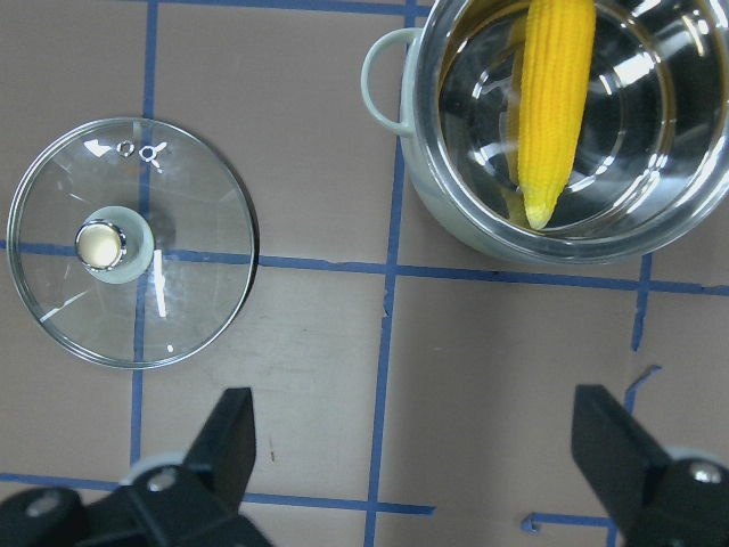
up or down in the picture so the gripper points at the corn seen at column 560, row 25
up
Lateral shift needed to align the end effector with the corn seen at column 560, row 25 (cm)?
right 12.1
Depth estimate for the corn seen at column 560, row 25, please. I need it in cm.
39.5
